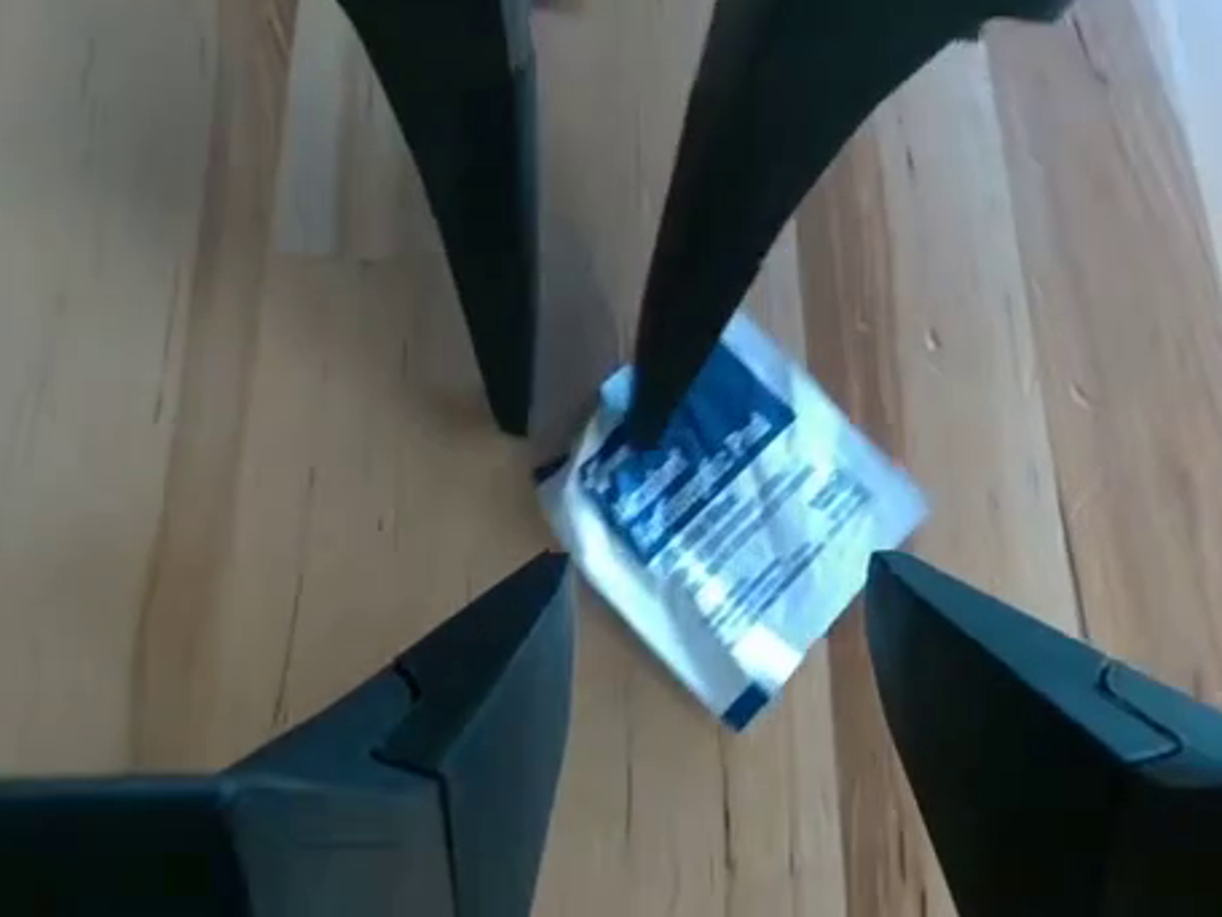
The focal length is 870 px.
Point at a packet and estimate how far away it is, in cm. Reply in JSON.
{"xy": [757, 526], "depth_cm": 13.7}
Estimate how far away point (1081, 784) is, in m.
0.06
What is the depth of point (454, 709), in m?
0.07
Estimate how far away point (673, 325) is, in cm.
11.9
